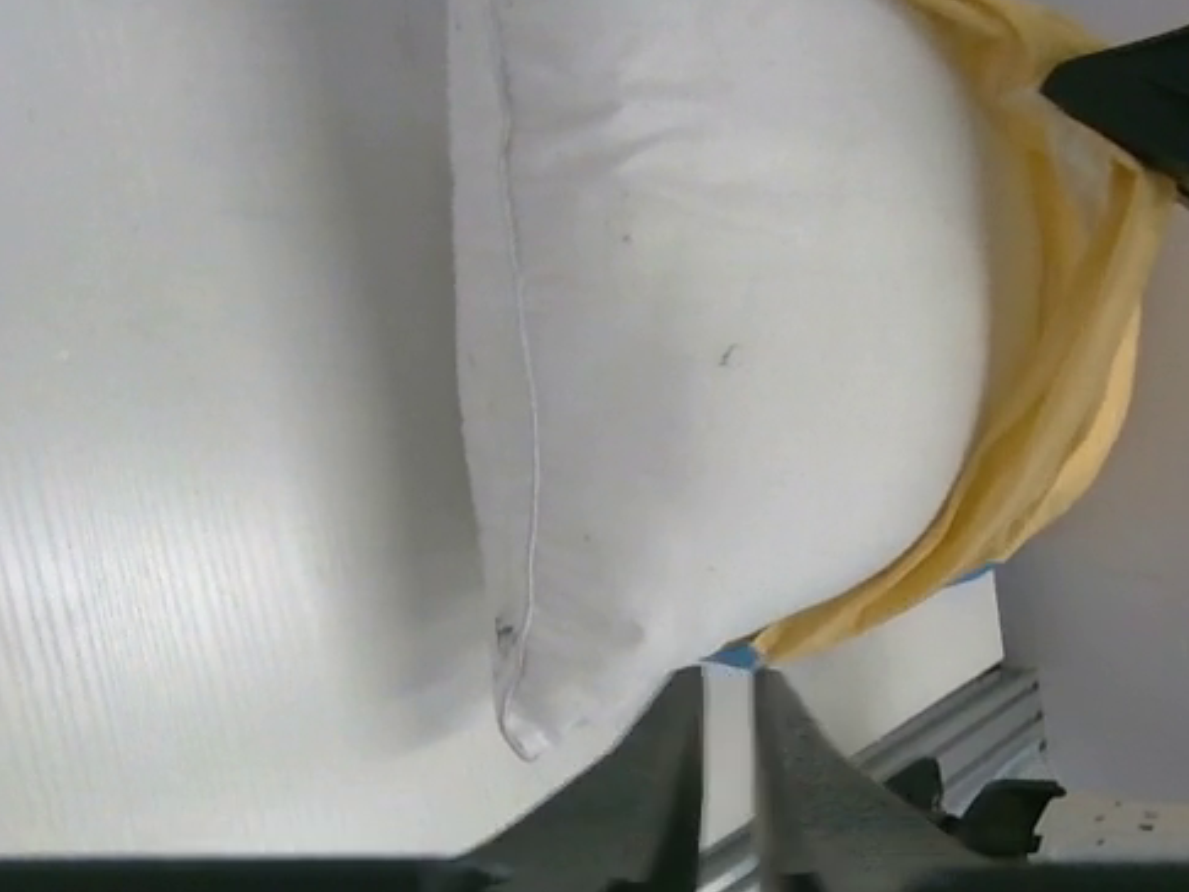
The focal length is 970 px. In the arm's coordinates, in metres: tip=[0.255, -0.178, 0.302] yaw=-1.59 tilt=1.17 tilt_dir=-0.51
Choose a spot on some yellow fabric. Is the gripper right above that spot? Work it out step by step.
Yellow fabric: pixel (1077, 214)
Where the gripper would land: (129, 654)
Error right in the image ≈ 0.287 m
Error up in the image ≈ 0.191 m
Image right, in the arm's axes = (cos(yaw), sin(yaw)) = (cos(-1.59), sin(-1.59)) = (-0.019, -1.000)
Image up, in the arm's axes = (-sin(yaw), cos(yaw)) = (1.000, -0.019)
Move = error right * image right + error up * image up = 0.287 * (-0.019, -1.000) + 0.191 * (1.000, -0.019) = (0.186, -0.291) m
Target = tip + move = (0.255, -0.178) + (0.186, -0.291) = (0.441, -0.469) m
Distance to move = sqrt(0.186^2 + (-0.291)^2) = 0.345 m
Lined up (within 0.02 m)? 0.345 >= 0.02, so no
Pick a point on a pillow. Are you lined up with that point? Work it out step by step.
Pillow: pixel (721, 229)
Where the gripper would land: (129, 654)
Error right in the image ≈ 0.142 m
Error up in the image ≈ 0.158 m
Image right, in the arm's axes = (cos(yaw), sin(yaw)) = (cos(-1.59), sin(-1.59)) = (-0.019, -1.000)
Image up, in the arm's axes = (-sin(yaw), cos(yaw)) = (1.000, -0.019)
Move = error right * image right + error up * image up = 0.142 * (-0.019, -1.000) + 0.158 * (1.000, -0.019) = (0.155, -0.145) m
Target = tip + move = (0.255, -0.178) + (0.155, -0.145) = (0.410, -0.323) m
Distance to move = sqrt(0.155^2 + (-0.145)^2) = 0.212 m
Lined up (within 0.02 m)? 0.212 >= 0.02, so no
